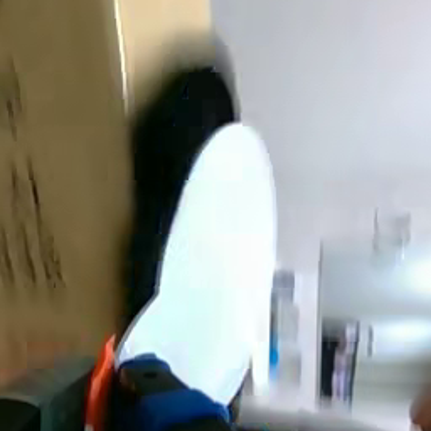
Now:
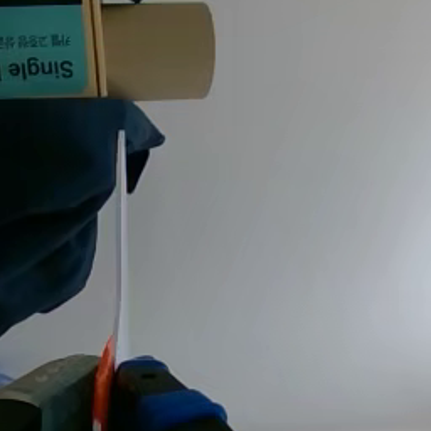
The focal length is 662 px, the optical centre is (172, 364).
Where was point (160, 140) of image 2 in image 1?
out of view
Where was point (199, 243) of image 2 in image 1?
out of view
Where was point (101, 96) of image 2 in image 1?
out of view
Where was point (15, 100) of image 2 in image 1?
out of view
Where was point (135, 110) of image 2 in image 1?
out of view
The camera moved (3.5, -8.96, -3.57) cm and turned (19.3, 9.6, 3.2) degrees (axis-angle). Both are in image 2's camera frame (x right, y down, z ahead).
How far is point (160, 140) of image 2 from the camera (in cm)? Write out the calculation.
Same point in image 1: out of view, so can't triangulate
Estimated depth: about 68.5 cm
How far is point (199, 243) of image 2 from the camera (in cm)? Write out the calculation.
Same point in image 1: out of view, so can't triangulate
Estimated depth: about 146.9 cm
